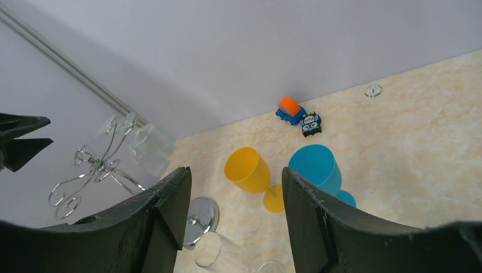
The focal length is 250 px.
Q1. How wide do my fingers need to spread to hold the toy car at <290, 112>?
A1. ~7.7 centimetres

